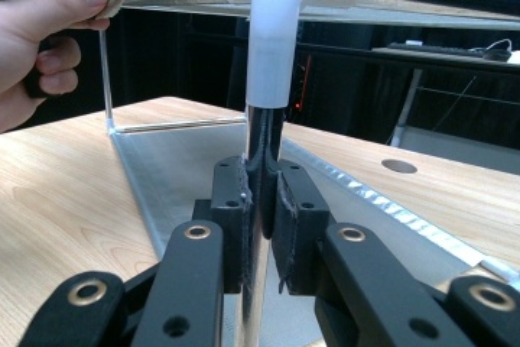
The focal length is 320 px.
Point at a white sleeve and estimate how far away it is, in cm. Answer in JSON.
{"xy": [272, 55], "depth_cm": 8.1}
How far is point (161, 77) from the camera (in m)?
1.570
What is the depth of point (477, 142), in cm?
147.5
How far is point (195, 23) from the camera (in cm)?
152.5
